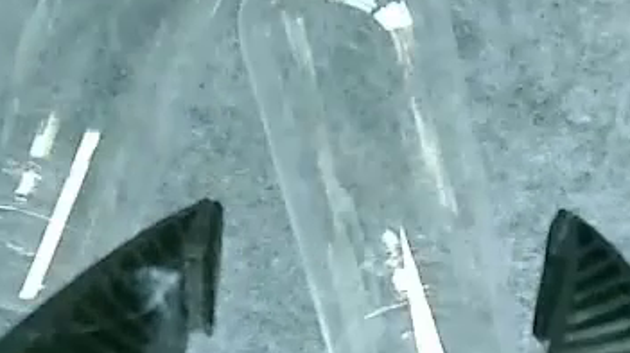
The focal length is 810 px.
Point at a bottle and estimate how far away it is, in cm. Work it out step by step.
Location: (356, 74)
Edge pixels: (274, 159), (465, 105)
Span in the image = sqrt((465 - 274)^2 + (159 - 105)^2) = 198 px
Real span: about 4.7 cm
Depth = focal length * real span / span in the image = 810 * 4.7 / 198 = 19.2 cm
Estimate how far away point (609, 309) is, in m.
0.10
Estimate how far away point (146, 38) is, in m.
0.18
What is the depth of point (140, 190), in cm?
18.9
